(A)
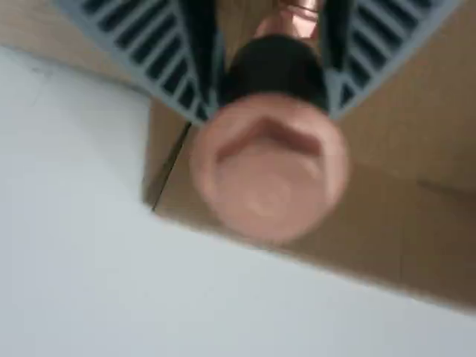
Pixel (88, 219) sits 0.28 m from the camera.
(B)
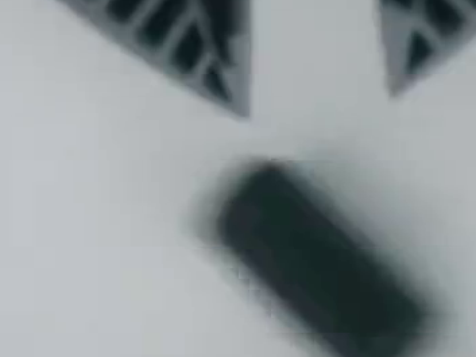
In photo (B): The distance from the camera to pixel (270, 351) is 0.20 m.
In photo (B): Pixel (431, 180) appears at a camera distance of 0.24 m.
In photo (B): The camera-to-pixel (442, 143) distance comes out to 0.25 m.
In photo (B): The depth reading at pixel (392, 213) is 0.23 m.
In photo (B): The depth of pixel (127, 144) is 0.20 m.
